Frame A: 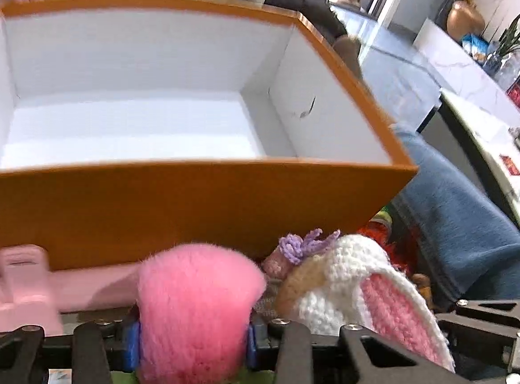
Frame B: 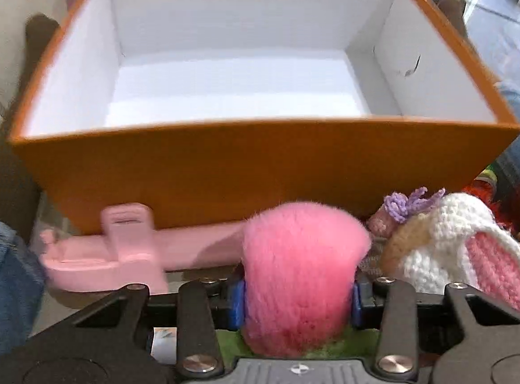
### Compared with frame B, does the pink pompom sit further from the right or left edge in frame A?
right

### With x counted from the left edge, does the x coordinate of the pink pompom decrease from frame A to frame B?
no

